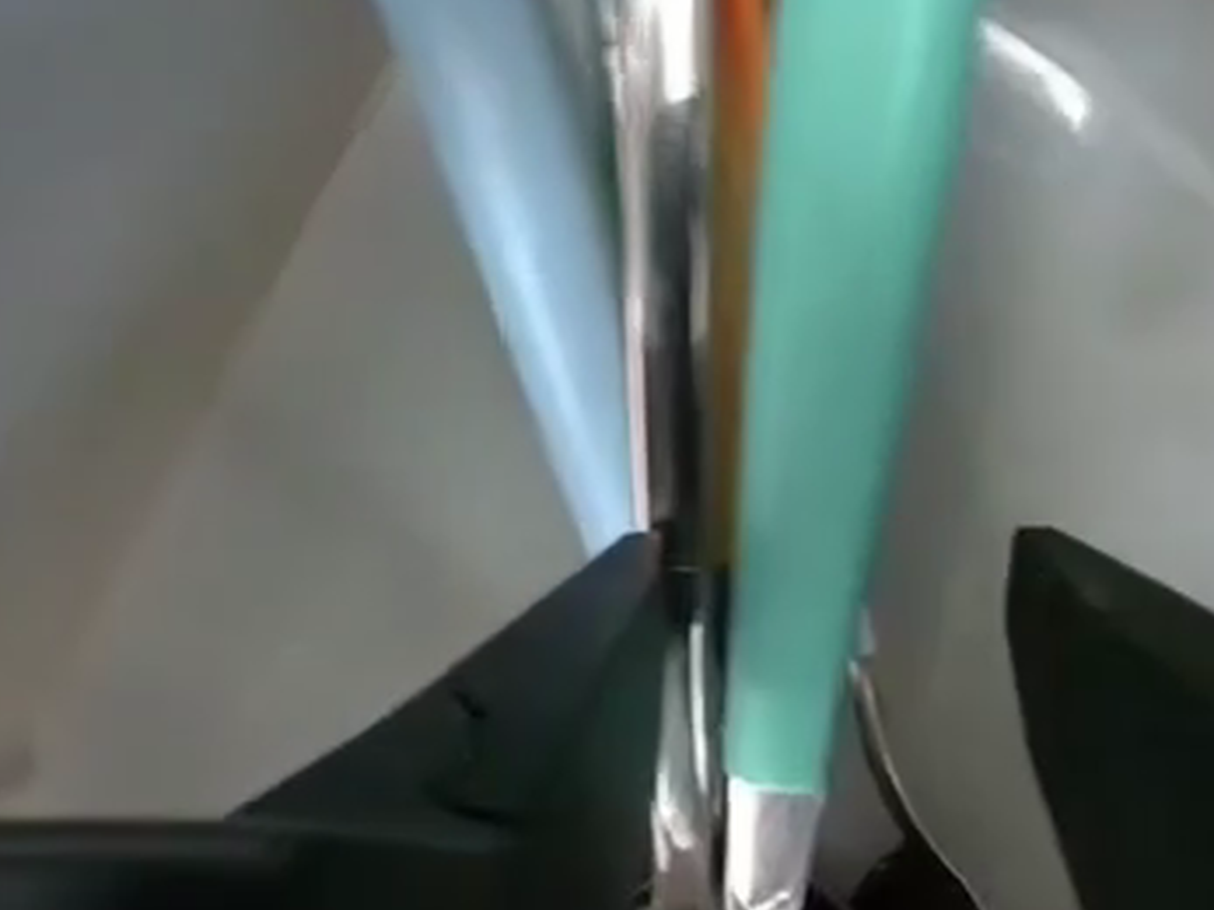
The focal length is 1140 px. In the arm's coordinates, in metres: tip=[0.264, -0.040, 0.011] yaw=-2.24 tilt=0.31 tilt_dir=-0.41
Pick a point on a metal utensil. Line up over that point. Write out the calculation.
Metal utensil: pixel (641, 159)
Where the gripper would land: (842, 575)
Offset right in the image ≈ -0.018 m
Offset up in the image ≈ 0.038 m
Image right, in the arm's axes = (cos(yaw), sin(yaw)) = (cos(-2.24), sin(-2.24)) = (-0.620, -0.784)
Image up, in the arm's axes = (-sin(yaw), cos(yaw)) = (0.784, -0.620)
Move = offset right × image right + offset up × image up = -0.018 × (-0.620, -0.784) + 0.038 × (0.784, -0.620) = (0.041, -0.009) m
Target = tip + move = (0.264, -0.040) + (0.041, -0.009) = (0.305, -0.049) m
Length of the move = √(0.041² + (-0.009)²) = 0.042 m
Lined up before moving (within 0.02 m)? 0.042 ≥ 0.02, so no
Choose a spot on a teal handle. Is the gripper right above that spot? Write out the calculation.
Teal handle: pixel (837, 264)
Where the gripper would land: (842, 575)
Offset right in the image ≈ -0.001 m
Offset up in the image ≈ 0.029 m
Image right, in the arm's axes = (cos(yaw), sin(yaw)) = (cos(-2.24), sin(-2.24)) = (-0.620, -0.784)
Image up, in the arm's axes = (-sin(yaw), cos(yaw)) = (0.784, -0.620)
Move = offset right × image right + offset up × image up = -0.001 × (-0.620, -0.784) + 0.029 × (0.784, -0.620) = (0.023, -0.017) m
Target = tip + move = (0.264, -0.040) + (0.023, -0.017) = (0.287, -0.057) m
Length of the move = √(0.023² + (-0.017)²) = 0.029 m
Lined up (within 0.02 m)? 0.029 ≥ 0.02, so no
